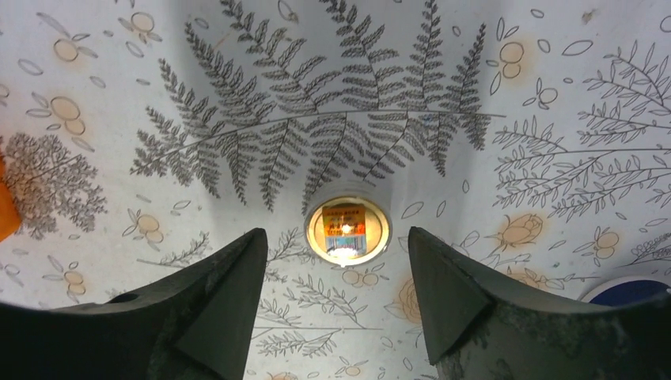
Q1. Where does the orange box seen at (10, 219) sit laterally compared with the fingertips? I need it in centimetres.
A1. left: 15.5 centimetres

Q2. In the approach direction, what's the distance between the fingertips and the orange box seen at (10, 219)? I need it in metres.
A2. 0.012 metres

